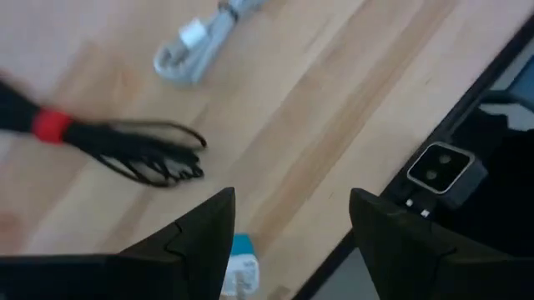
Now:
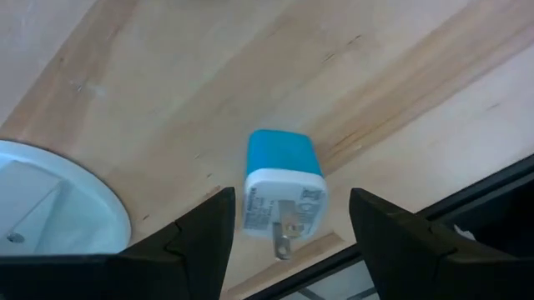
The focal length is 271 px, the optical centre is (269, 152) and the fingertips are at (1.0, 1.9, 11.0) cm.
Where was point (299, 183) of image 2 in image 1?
[241, 261]
